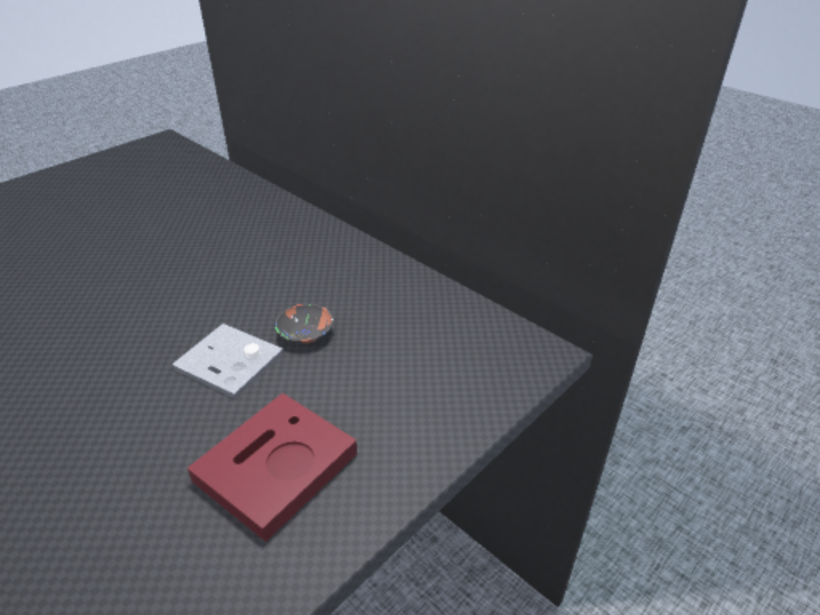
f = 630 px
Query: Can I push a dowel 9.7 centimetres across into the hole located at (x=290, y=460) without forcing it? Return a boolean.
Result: False
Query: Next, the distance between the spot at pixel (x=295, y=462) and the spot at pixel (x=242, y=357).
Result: 21.0 centimetres.
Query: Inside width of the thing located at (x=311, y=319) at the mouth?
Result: 7.9 centimetres.
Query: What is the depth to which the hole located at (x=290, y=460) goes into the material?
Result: 0.5 centimetres.
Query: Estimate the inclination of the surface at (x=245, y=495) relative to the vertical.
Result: 90°.
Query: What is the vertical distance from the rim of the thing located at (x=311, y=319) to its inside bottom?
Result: 2.1 centimetres.
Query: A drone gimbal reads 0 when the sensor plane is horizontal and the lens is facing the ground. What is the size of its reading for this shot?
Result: 52°.
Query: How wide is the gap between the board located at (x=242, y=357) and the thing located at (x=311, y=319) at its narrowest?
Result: 1.4 centimetres.
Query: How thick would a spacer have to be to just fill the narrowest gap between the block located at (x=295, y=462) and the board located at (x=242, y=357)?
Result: 6.1 centimetres.
